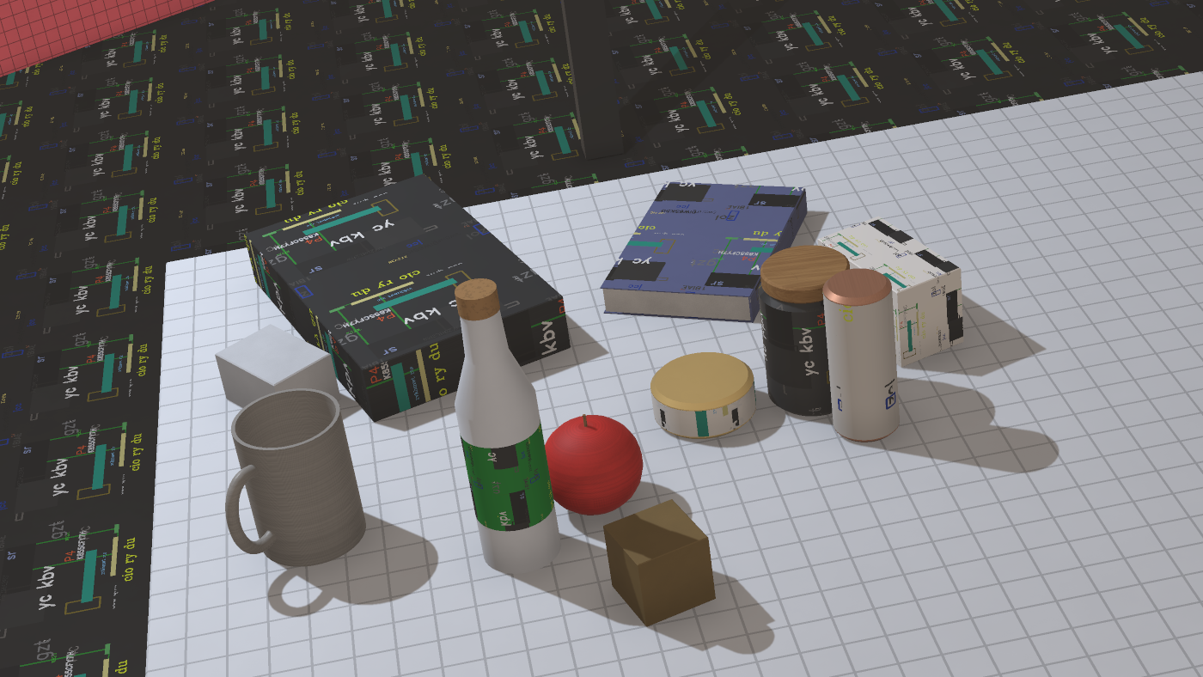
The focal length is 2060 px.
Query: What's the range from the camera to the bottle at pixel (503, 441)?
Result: 1.48 metres
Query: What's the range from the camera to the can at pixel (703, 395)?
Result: 1.66 metres
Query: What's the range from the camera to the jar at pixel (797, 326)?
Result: 1.63 metres
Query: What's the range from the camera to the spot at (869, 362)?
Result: 1.59 metres
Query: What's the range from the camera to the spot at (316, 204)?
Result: 3.90 metres
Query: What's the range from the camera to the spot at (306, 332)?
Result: 1.87 metres
